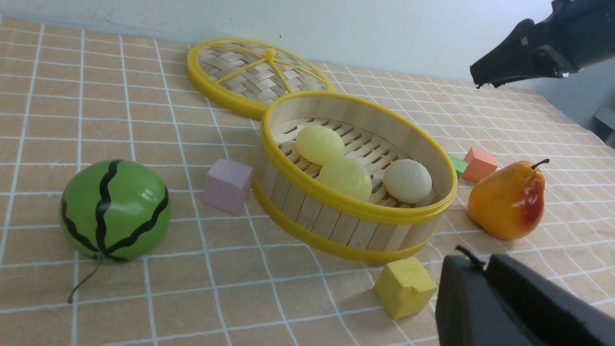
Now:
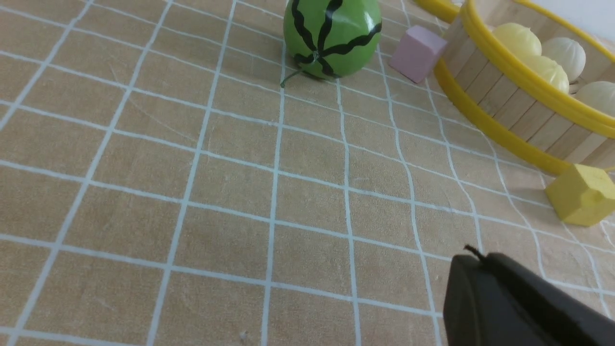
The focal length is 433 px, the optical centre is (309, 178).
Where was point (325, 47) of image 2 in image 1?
[108, 246]
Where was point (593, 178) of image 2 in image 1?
[406, 273]
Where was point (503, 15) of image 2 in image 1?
[309, 108]
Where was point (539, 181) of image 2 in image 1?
[367, 279]
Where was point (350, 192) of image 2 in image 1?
out of view
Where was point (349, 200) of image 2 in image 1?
out of view
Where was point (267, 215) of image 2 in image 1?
out of view
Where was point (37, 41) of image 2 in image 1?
out of view
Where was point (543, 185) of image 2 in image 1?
[371, 282]
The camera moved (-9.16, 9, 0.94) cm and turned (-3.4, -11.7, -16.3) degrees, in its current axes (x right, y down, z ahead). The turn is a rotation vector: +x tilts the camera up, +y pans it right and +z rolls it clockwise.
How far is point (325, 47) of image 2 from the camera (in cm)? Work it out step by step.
Same point in image 1: (108, 246)
Lens distortion: small
Without the rotation = (108, 246) rotated by (3.4, 11.7, 16.3) degrees = (201, 174)
Parallax in y = 174 − 47 = 127 px
Pixels from centre = 174 − 178 = -4 px
Depth = (focal length × move down − pixels from centre × move ahead) / parallax = (433 × 9 − (-4) × 0.94) / 127 = (3897 − (-3.76)) / 127 = 3900.76 / 127 = 30.7 cm
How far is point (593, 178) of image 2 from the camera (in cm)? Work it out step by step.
Same point in image 1: (406, 273)
Lens distortion: small
Without the rotation = (406, 273) rotated by (3.4, 11.7, 16.3) degrees = (472, 289)
Parallax in x = 472 − 593 = -121 px
Pixels from centre = 472 − 309 = 163 px
Depth = (focal length × move right − pixels from centre × move ahead) / parallax = (433 × (-9.16) − 163 × 0.94) / (-121) = (-3966.28 − 153.22) / (-121) = -4119.5 / (-121) = 34.0 cm
